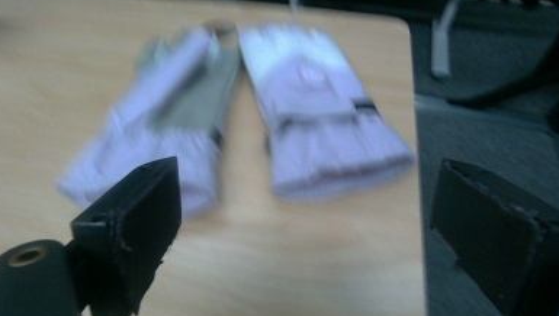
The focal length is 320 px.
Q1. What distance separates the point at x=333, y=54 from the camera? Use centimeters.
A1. 33.8 cm

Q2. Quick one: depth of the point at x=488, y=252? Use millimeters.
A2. 72 mm

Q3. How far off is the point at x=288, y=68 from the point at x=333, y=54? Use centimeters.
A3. 6.3 cm

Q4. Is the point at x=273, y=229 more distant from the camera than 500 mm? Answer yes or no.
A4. no

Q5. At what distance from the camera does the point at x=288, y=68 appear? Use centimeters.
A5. 30.7 cm

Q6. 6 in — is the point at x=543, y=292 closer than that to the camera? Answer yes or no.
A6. yes

